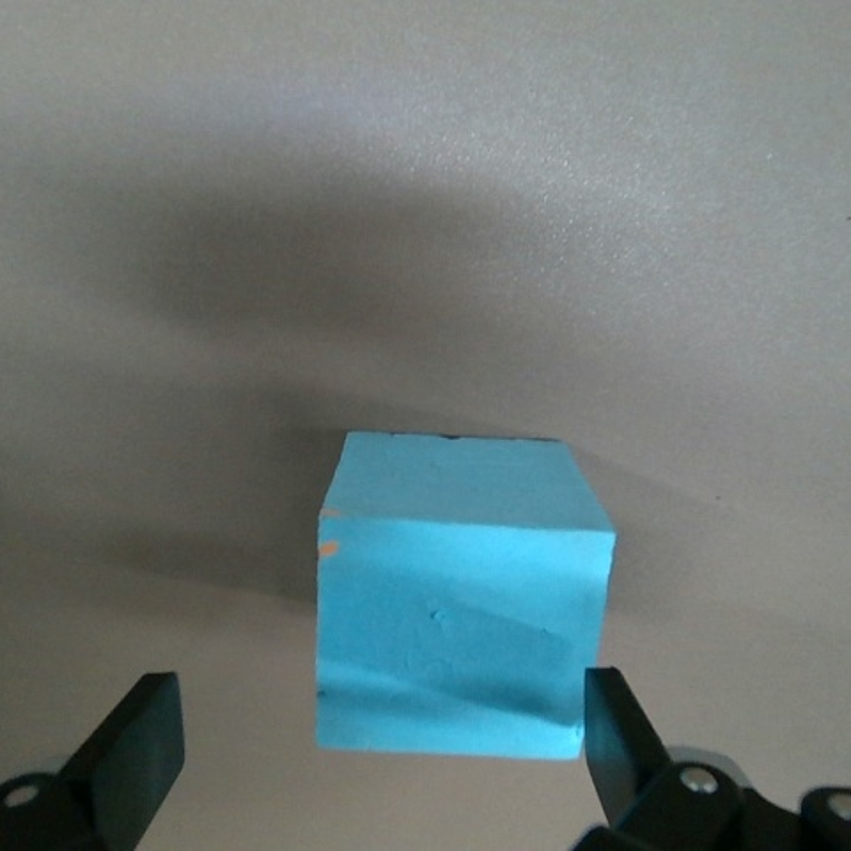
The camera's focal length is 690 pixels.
Prompt: Would you mind estimating how wide the blue block is?
Response: Around 0.061 m, I'd say.

Prompt: Say the depth of the blue block.
Response: Its depth is about 0.147 m.

